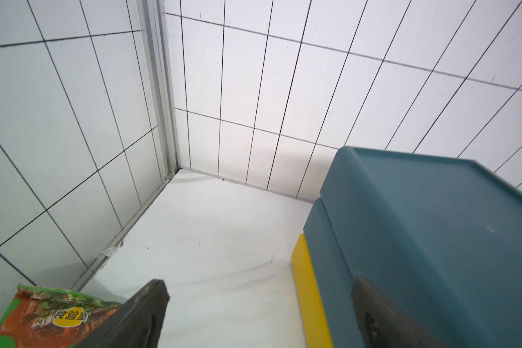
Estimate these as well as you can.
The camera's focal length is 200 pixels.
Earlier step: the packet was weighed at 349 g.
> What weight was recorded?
349 g.
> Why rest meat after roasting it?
Resting lets the juices settle so the meat stays moist when cut.
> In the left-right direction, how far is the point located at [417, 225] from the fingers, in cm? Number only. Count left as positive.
-12.6
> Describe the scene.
A corner with white, tile-like walls meets a plain pale surface. A big blue-teal object with a yellow part near its base stands on the right, and a colourful packet is at the lower left. Two dark, blurry gripper fingers show at the bottom edge.
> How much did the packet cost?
Can't tell from the photo.
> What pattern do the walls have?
The walls have a grid of dark lines, like white tiles.
